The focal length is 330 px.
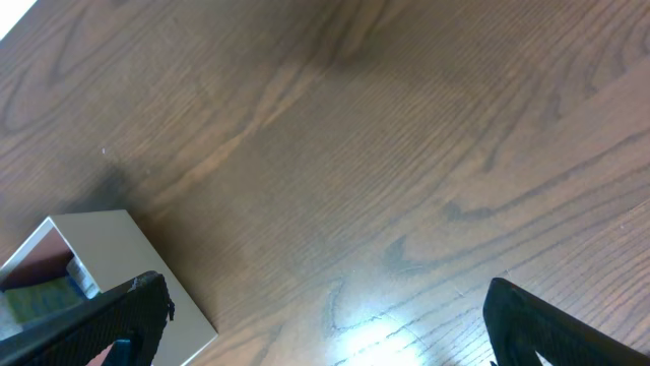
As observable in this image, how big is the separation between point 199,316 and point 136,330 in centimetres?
31.8

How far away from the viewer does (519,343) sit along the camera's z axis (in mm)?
80

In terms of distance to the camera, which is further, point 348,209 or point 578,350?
point 348,209

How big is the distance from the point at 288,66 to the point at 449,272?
269 mm

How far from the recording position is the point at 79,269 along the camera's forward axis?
14.82 inches

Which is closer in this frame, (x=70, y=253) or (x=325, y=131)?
(x=325, y=131)

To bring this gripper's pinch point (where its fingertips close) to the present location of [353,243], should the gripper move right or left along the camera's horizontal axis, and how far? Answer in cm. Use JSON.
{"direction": "right", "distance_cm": 3.3}

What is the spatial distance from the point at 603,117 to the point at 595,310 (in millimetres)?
172

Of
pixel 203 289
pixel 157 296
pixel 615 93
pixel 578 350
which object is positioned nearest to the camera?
pixel 578 350

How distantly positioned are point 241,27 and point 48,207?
1.125ft

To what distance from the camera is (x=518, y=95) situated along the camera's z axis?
308 millimetres

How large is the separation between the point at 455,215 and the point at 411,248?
0.053m

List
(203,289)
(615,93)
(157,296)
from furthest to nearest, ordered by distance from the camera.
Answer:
(203,289) → (615,93) → (157,296)

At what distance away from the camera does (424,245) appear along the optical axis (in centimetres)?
32.3

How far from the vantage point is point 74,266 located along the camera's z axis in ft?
1.242

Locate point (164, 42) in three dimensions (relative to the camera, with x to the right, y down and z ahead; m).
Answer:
(-0.190, -0.168, 0.394)

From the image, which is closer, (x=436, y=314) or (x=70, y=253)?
(x=436, y=314)

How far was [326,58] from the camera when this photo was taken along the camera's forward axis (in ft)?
1.146

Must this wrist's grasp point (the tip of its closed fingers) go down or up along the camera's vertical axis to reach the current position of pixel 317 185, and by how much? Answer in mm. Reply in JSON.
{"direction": "up", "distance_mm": 31}

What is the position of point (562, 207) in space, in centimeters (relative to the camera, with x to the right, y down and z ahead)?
(21.9, 2.4, 29.8)

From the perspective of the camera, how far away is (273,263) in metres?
0.357

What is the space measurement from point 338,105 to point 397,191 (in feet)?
0.354

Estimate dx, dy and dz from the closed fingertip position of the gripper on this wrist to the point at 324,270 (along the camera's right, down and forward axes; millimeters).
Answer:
(3, 58, 249)

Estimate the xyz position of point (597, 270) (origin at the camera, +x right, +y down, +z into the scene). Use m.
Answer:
(0.246, 0.080, 0.291)

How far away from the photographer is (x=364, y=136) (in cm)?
33.9

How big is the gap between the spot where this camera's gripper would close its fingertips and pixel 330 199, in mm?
251

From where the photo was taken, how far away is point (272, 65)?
1.189 feet
